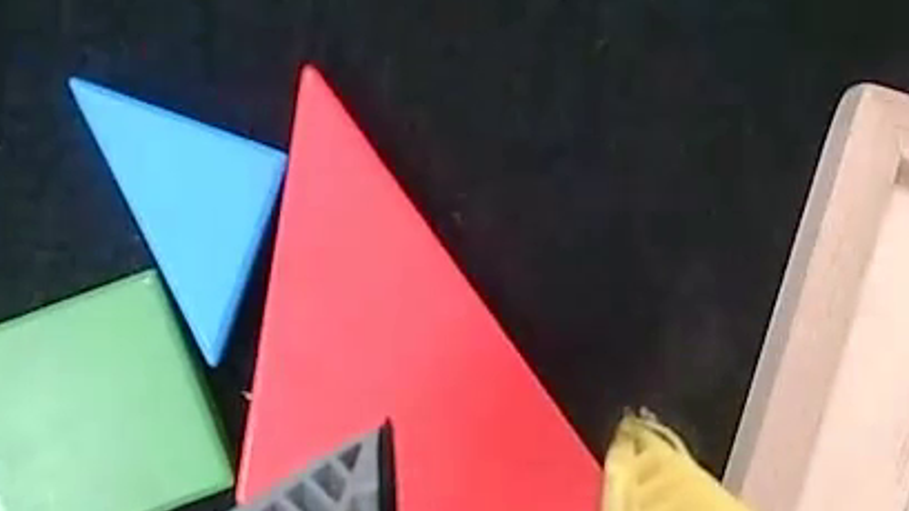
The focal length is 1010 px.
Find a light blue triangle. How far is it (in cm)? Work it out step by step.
Pixel: (190, 194)
Opposite edges: (139, 223), (282, 152)
Span in the image = √((282 - 139)² + (223 - 152)²) = 160 px
Real span ≈ 2.4 cm
Depth = focal length × real span / span in the image = 1010 × 2.4 / 160 = 15.2 cm
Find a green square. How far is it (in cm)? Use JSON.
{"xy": [85, 414], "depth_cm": 15.2}
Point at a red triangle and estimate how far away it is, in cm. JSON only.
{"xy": [390, 363], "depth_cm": 15.4}
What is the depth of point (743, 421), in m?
0.166
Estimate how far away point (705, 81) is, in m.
0.165
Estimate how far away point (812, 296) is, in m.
0.161
